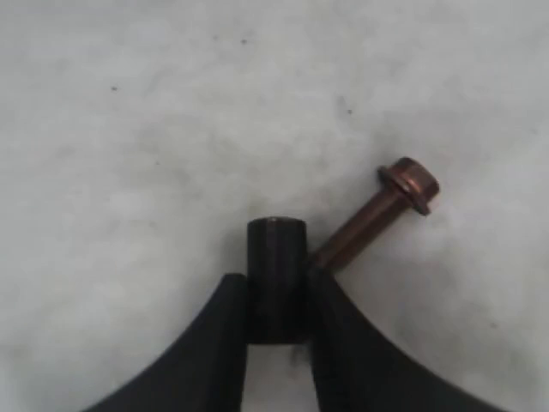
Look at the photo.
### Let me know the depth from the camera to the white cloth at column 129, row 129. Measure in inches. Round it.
The depth is 5 in.

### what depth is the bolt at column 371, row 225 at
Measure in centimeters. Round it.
Its depth is about 13 cm.

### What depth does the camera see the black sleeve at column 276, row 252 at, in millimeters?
Somewhere near 115 mm.

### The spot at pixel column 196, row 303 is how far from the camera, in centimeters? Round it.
About 14 cm from the camera.

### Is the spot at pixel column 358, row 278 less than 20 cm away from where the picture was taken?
Yes.

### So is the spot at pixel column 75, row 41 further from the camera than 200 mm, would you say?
No.

